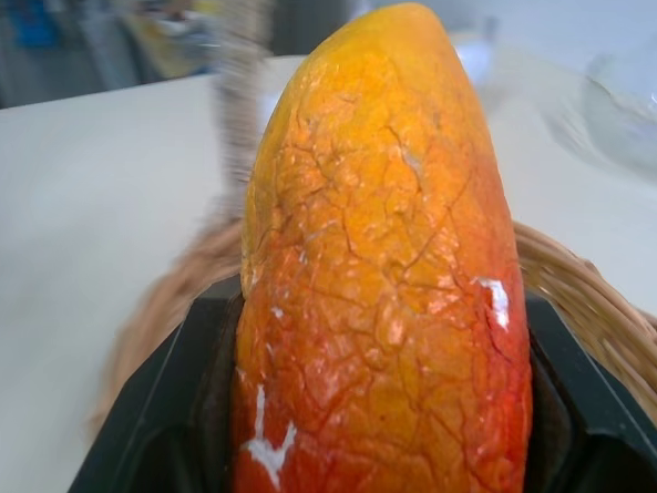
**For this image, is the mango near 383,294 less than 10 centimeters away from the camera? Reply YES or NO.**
YES

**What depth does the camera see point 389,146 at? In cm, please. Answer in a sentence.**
From where the picture was taken, point 389,146 is about 6.2 centimeters away.

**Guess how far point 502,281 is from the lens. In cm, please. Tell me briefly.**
Point 502,281 is at a depth of 6.1 centimeters.

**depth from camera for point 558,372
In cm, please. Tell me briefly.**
The photo places point 558,372 at a depth of 6.2 centimeters.

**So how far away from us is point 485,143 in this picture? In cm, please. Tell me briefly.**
Measured from the camera, point 485,143 is 7.1 centimeters away.

